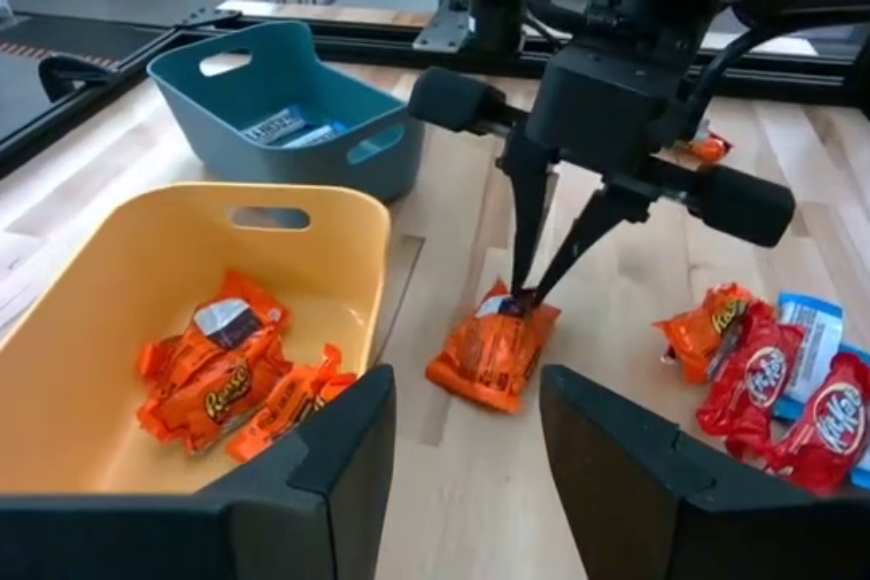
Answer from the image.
Along where the gripper points, the separation between its tips and the red wrapper @ 816,453 is 95 mm.
To touch the yellow bin @ 36,432, the robot must shift its gripper 169 mm to the left, 70 mm down and 83 mm forward.
Relative to the end effector, the red wrapper @ 816,453 falls on the right.
In the end effector's own frame, reaching the teal bin @ 369,160 takes a move of 46 mm to the left, 21 mm up and 259 mm forward.
Viewed through the wrist-mounted camera, the red wrapper @ 816,453 is displaced vertically from the gripper's boresight by 88 mm down.
The z-distance from the camera to the orange packet @ 484,364 is 275 mm.
Relative to my fingers, the orange packet @ 484,364 is on my right.
